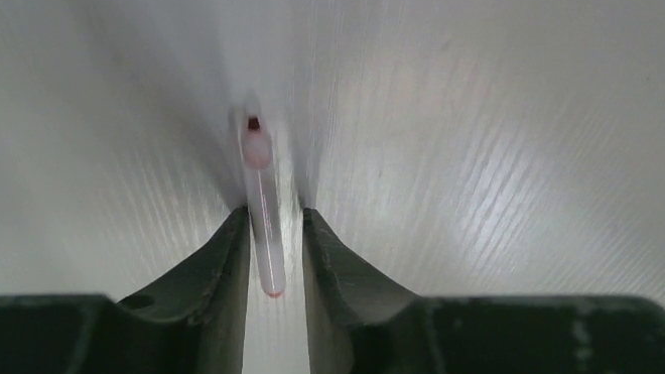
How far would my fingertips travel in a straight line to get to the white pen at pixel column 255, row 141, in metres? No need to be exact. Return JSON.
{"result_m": 0.03}

